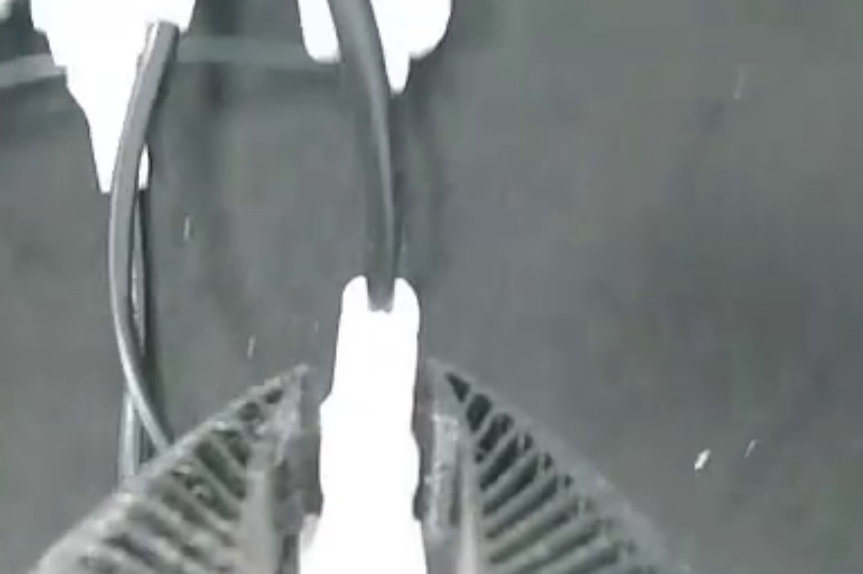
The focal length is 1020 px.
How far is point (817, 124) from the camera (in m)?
0.23
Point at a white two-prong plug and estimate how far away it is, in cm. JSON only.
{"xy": [362, 492], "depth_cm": 12.0}
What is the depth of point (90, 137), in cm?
21.5
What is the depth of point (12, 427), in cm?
22.1
